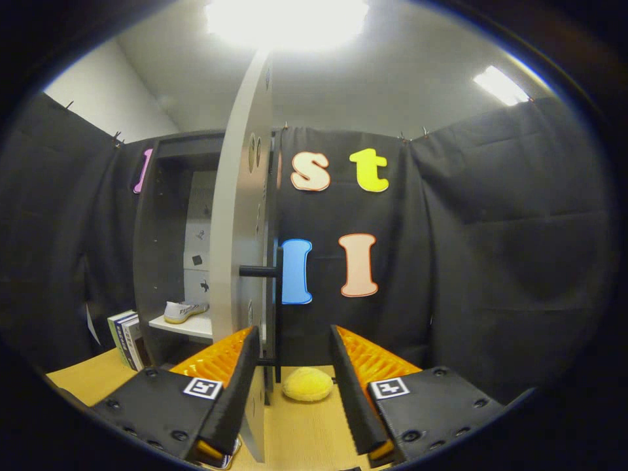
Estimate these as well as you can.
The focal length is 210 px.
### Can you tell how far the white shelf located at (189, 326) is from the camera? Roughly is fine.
Approx. 0.46 metres

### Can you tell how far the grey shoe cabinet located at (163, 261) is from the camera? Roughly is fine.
Approx. 0.54 metres

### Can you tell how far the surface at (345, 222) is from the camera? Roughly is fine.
Approx. 0.95 metres

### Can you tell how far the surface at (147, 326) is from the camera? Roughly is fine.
Approx. 0.40 metres

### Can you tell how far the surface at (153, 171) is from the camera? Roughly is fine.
Approx. 0.45 metres

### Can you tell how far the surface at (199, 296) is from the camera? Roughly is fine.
Approx. 0.67 metres

